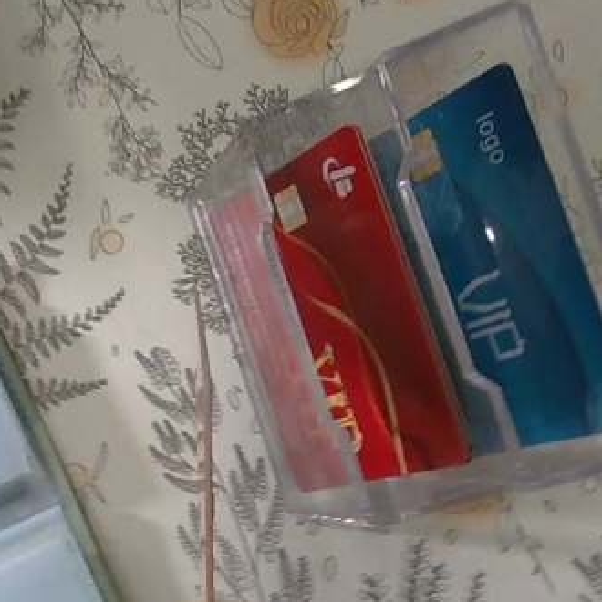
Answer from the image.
the red card at <369, 325> estimated length (cm): 8.4
estimated depth of the blue card at <515, 269> (cm): 16.1
